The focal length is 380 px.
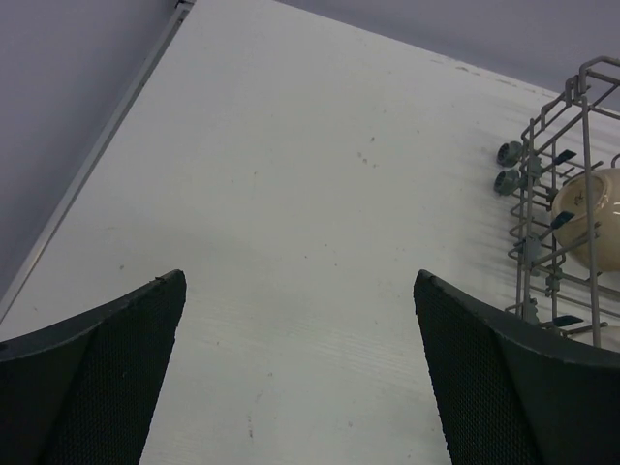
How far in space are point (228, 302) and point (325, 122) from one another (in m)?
0.270

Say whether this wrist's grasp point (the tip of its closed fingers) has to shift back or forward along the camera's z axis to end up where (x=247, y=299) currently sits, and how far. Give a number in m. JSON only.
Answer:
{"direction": "forward", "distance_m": 0.255}

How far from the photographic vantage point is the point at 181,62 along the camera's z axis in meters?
0.514

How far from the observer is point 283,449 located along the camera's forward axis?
0.354m

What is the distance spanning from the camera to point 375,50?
1.881ft

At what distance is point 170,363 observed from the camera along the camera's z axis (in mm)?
369

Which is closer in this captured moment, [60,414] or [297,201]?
[60,414]

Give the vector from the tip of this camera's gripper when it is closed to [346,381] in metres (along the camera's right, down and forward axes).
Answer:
(0.039, 0.125, 0.238)

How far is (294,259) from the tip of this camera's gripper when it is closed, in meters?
0.281

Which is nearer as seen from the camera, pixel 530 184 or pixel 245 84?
pixel 530 184

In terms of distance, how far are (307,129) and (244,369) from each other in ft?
1.007

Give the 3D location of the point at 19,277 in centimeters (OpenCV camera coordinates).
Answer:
(-30.0, 4.2, 37.8)

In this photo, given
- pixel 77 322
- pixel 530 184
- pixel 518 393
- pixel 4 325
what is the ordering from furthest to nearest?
pixel 530 184, pixel 4 325, pixel 77 322, pixel 518 393

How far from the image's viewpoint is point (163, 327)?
130 millimetres

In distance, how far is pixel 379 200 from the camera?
0.474 meters

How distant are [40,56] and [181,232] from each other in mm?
224

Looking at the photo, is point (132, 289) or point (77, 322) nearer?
point (77, 322)

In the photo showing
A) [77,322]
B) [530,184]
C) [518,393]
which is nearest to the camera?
[518,393]

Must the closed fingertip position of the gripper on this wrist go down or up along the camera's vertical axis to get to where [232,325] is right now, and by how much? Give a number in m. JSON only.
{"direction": "down", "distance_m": 0.068}

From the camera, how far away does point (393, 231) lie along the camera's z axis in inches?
18.12

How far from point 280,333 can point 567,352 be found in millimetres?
343

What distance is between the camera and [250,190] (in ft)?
1.487

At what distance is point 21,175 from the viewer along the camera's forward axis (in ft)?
1.287

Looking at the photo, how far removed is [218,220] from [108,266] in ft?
0.406

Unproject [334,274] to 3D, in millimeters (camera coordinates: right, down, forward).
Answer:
(21, 44, 428)

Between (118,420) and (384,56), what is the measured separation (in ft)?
1.941

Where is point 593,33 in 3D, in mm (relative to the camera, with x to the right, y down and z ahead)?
(400, -292, 540)
